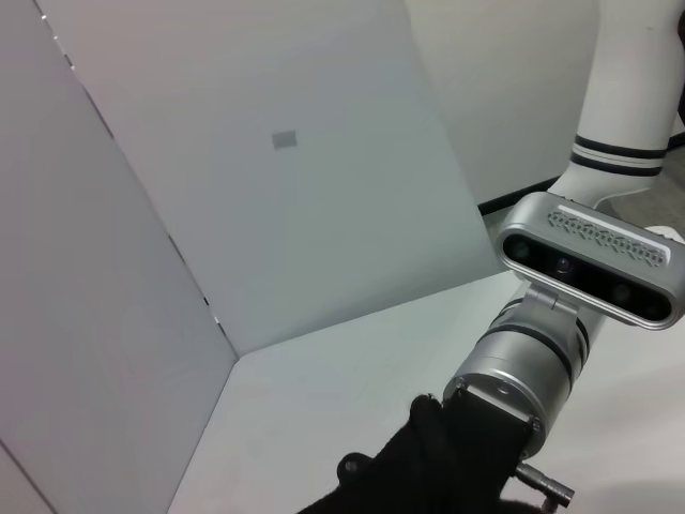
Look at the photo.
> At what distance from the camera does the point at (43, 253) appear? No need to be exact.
64 cm.
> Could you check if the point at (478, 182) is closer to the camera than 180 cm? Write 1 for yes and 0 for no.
0
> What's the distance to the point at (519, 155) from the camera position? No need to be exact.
259 cm.
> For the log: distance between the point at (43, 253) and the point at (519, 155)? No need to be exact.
223 cm.
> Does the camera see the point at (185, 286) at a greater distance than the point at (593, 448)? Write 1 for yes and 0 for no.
1
